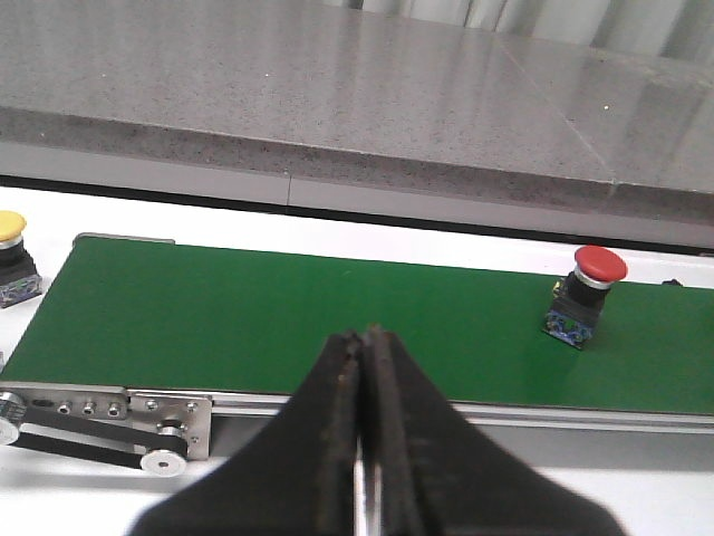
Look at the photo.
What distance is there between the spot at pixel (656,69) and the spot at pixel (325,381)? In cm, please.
122.9
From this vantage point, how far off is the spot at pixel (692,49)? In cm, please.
122.7
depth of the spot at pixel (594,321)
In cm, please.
42.4
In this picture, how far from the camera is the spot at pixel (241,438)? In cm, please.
40.4
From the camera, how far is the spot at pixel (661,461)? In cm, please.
44.5
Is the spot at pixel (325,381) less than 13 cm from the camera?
Yep.
